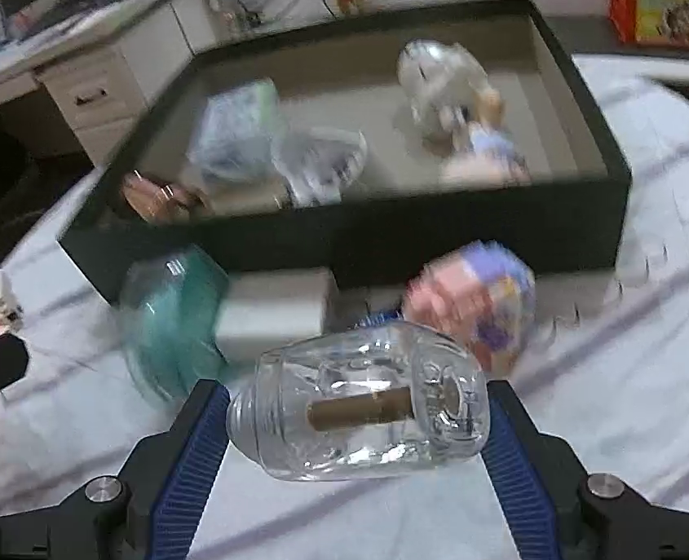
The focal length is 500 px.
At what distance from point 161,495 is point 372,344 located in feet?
0.16

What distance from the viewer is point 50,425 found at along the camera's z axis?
0.730 ft

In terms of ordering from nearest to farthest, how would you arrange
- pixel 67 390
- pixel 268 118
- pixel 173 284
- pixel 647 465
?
pixel 647 465 → pixel 173 284 → pixel 67 390 → pixel 268 118

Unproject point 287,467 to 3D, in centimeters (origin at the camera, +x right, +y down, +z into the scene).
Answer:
(-1.2, 4.0, 10.3)

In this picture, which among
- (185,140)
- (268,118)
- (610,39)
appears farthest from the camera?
(610,39)

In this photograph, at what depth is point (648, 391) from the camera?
16.3 cm

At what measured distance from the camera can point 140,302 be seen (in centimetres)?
20.6

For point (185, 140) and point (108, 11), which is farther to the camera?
point (108, 11)

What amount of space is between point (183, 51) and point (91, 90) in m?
0.27

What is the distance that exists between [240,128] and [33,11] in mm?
1839

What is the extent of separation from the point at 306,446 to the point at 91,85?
1.25 meters

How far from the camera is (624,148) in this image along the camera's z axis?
25.4 centimetres

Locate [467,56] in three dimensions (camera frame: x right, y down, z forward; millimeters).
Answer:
(73, -132, 271)

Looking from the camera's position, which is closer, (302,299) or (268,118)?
(302,299)

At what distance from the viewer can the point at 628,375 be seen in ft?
0.56

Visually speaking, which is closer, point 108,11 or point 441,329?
point 441,329

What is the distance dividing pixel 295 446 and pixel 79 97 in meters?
1.29

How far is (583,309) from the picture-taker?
0.646ft

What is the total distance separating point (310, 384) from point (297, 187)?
0.511ft

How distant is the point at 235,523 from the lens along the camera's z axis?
172 millimetres

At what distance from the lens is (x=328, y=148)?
247mm

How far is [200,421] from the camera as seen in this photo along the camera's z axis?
100 millimetres

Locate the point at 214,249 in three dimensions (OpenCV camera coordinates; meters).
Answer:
(-0.060, -0.014, 0.227)
